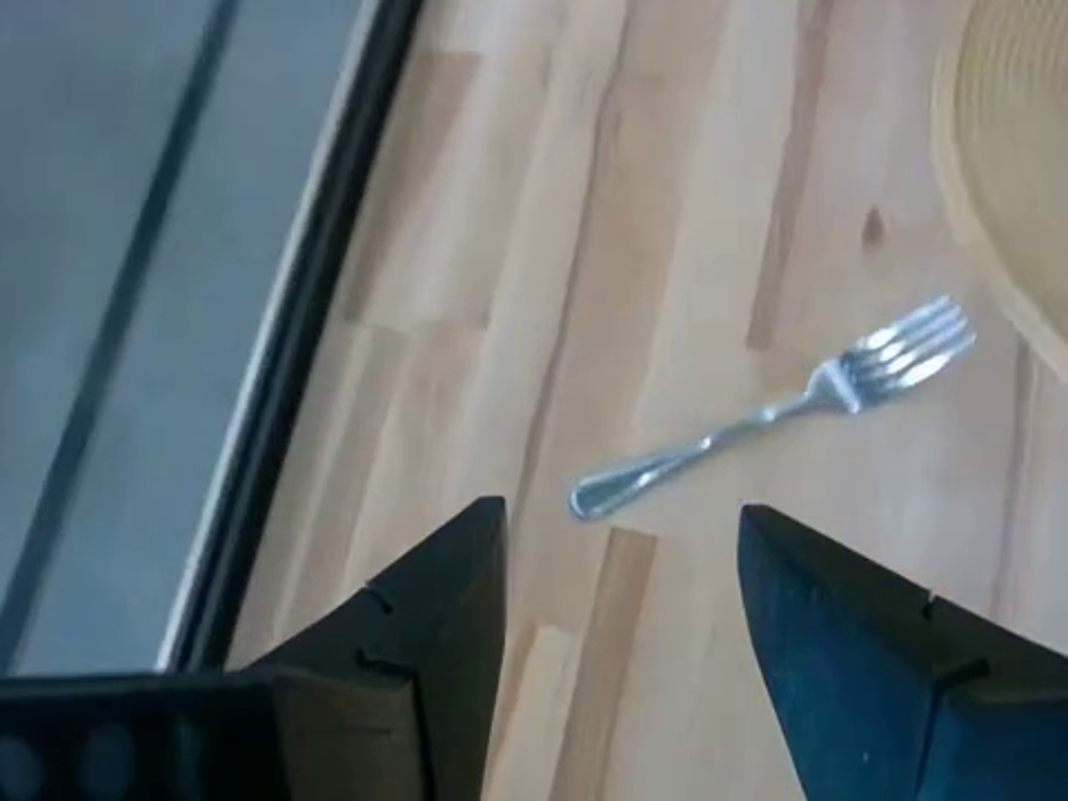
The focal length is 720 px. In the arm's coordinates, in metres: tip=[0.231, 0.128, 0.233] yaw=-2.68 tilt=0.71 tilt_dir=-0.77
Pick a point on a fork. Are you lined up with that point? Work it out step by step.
Fork: pixel (770, 412)
Spot straight below the gripper: (734, 604)
Gap right in the image ≈ 0.024 m
Gap up in the image ≈ 0.085 m
Image right, in the arm's axes = (cos(yaw), sin(yaw)) = (cos(-2.68), sin(-2.68)) = (-0.895, -0.445)
Image up, in the arm's axes = (-sin(yaw), cos(yaw)) = (0.445, -0.895)
Move = gap right · image right + gap up · image up = 0.024 · (-0.895, -0.445) + 0.085 · (0.445, -0.895) = (0.016, -0.087) m
Target = tip + move = (0.231, 0.128) + (0.016, -0.087) = (0.247, 0.041) m
Distance to move = √(0.016² + (-0.087)²) = 0.088 m
Lined up (within 0.02 m)? 0.088 ≥ 0.02, so no
